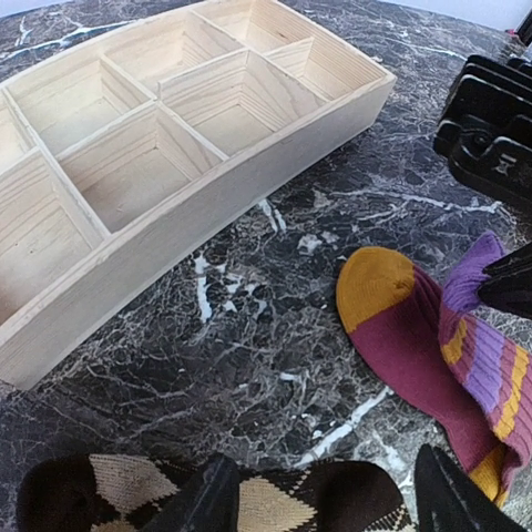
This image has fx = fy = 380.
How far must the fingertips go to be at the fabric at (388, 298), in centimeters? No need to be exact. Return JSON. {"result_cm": 13}
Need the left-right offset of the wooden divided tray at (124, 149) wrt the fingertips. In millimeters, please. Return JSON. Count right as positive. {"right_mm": -121}
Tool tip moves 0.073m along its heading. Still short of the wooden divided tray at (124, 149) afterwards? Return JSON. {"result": true}
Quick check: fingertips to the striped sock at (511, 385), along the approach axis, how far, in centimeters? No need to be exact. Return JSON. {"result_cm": 9}
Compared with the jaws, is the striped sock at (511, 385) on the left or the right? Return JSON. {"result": "right"}
